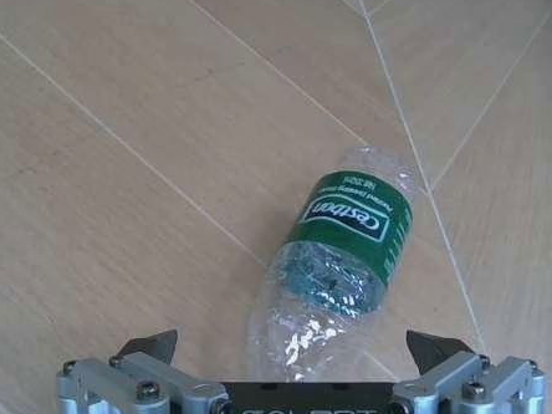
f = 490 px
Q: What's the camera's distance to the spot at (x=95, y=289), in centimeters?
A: 24.1 cm.
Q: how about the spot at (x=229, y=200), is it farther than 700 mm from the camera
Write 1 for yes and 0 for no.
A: 0
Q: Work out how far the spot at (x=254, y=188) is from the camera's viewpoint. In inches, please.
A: 12.3 in.
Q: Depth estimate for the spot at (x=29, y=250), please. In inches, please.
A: 9.4 in.
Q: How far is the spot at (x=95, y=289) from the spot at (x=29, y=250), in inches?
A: 1.5 in.
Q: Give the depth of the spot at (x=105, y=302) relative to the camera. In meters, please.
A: 0.240 m.
